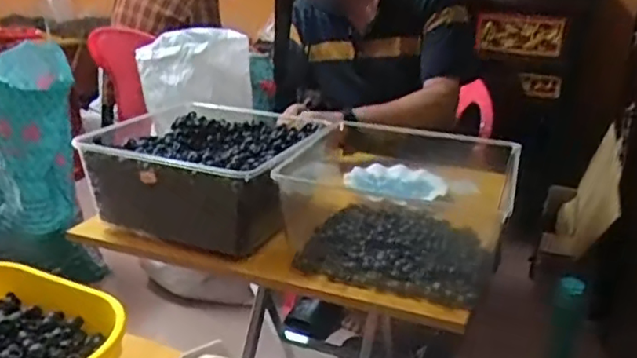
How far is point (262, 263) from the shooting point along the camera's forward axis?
82.7cm

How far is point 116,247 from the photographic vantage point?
92.5 cm

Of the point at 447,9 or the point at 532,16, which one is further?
the point at 532,16

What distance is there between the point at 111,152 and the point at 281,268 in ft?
0.95

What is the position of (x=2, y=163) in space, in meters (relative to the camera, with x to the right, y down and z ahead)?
(-0.769, -0.037, 1.508)

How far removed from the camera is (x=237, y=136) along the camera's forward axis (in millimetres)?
1065

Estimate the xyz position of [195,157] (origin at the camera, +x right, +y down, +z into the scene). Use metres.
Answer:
(-0.166, -0.029, 0.839)

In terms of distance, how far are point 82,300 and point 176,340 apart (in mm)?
1273

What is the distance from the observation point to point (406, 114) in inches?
54.14

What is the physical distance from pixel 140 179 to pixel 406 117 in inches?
27.86

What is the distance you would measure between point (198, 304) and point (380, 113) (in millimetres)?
759

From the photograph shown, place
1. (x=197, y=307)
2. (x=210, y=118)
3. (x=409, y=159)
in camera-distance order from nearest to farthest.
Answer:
(x=210, y=118) → (x=409, y=159) → (x=197, y=307)

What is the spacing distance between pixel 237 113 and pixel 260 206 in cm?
32.5

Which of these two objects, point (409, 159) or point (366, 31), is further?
point (366, 31)

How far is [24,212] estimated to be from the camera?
156.8 centimetres

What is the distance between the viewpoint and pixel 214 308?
1695mm

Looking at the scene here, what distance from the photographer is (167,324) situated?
1.77 meters

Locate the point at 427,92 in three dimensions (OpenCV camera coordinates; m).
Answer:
(0.240, -0.191, 1.367)

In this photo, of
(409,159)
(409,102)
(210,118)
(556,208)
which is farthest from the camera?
(556,208)

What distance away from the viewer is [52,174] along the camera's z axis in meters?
1.55

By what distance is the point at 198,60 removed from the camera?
1.50 m

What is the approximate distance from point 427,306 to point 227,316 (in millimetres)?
1023

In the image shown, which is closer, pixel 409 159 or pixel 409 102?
pixel 409 159
